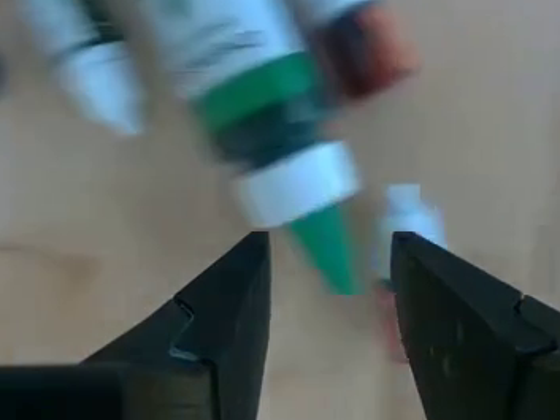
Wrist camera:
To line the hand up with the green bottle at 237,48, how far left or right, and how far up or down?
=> 2.4 cm to the left / 4.1 cm up
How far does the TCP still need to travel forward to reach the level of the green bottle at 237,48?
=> ~2.6 cm
